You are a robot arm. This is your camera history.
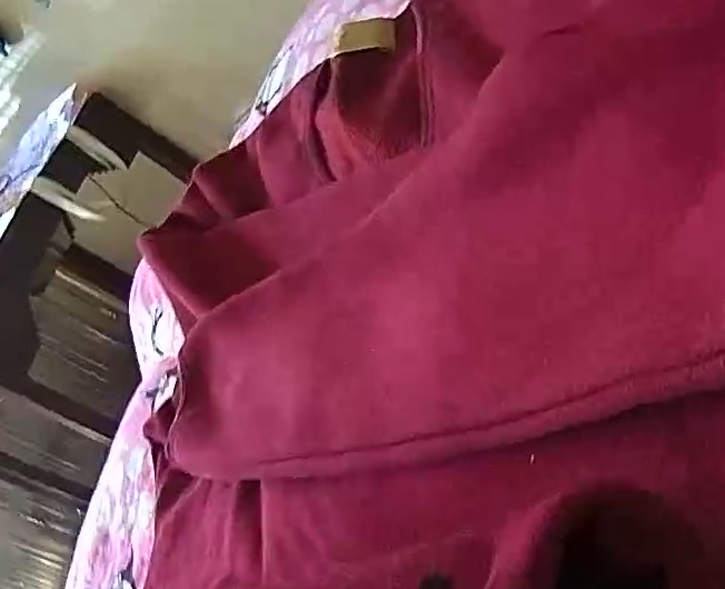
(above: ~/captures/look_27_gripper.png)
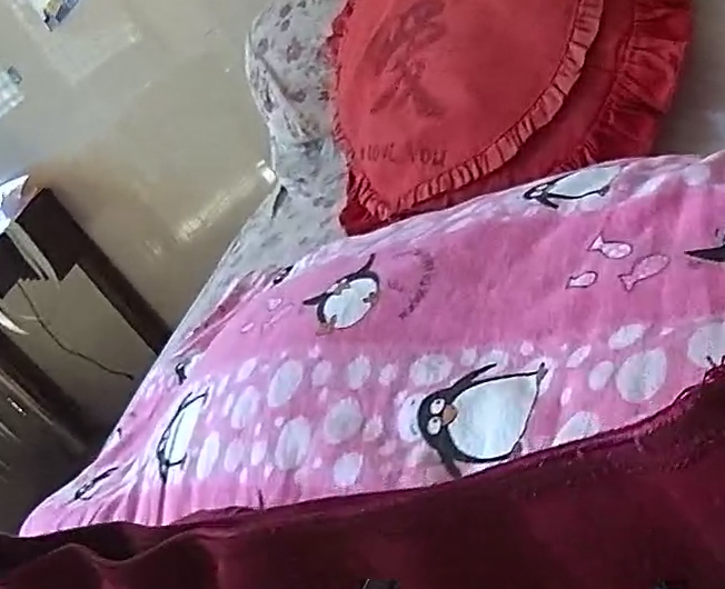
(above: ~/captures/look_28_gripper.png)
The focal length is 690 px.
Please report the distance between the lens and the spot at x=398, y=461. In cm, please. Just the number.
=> 24.9
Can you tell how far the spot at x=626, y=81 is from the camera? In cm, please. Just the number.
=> 47.6
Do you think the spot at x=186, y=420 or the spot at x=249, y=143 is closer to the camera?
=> spot at x=186, y=420
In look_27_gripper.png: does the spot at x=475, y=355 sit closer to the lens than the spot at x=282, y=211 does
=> yes
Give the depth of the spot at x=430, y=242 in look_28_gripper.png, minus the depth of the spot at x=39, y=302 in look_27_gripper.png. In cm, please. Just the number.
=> -205.7
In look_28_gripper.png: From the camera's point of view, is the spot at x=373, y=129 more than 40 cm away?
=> yes
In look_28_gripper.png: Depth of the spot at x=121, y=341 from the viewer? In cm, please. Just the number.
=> 194.7
